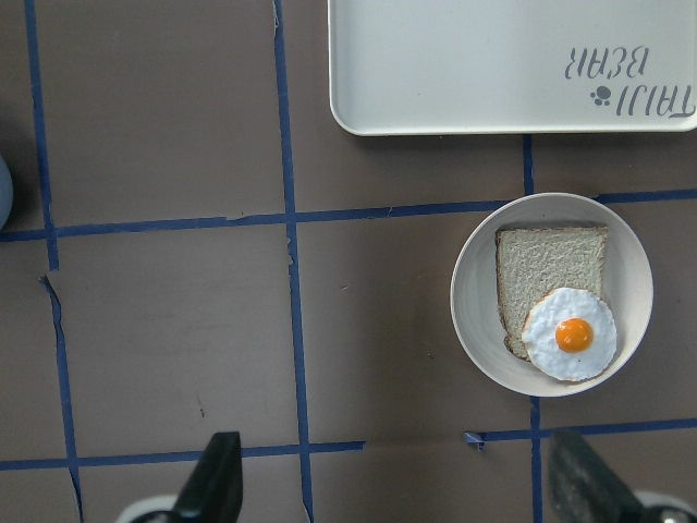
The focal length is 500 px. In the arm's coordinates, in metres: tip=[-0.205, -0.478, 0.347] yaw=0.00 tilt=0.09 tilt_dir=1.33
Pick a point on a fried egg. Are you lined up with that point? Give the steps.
Fried egg: pixel (570, 332)
Going straight down, the gripper lands at: (359, 310)
Offset right in the image ≈ 0.201 m
Offset up in the image ≈ -0.022 m
Image right, in the arm's axes = (cos(yaw), sin(yaw)) = (cos(0.00), sin(0.00)) = (1.000, 0.000)
Image up, in the arm's axes = (-sin(yaw), cos(yaw)) = (0.000, 1.000)
Move = offset right · image right + offset up · image up = 0.201 · (1.000, 0.000) + (-0.022) · (0.000, 1.000) = (0.201, -0.022) m
New position = tip + move = (-0.205, -0.478) + (0.201, -0.022) = (-0.004, -0.500) m
Distance to move = √(0.201² + (-0.022)²) = 0.202 m
Lined up (within 0.02 m)? 0.202 ≥ 0.02, so no
